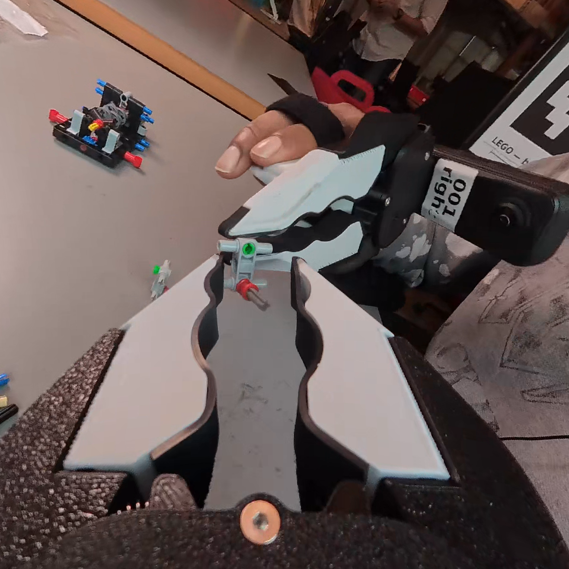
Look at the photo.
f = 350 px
[request] Judging from the image, how far is the small grey connector assembly @ (244, 264) from the grey table @ (0, 219) in centimetres?
[reply] It's about 18.4 cm.
[request] Is the distance from the camera to the partly built chassis @ (101, 125) smaller than the distance from the camera to point (26, 52)? (Y/N)
[reply] Y
[request] What's the front-to-back distance from the small grey connector assembly @ (244, 264) to the grey table @ (0, 219), relative to the camera in centimetres?
[reply] Estimated 6.6 cm.
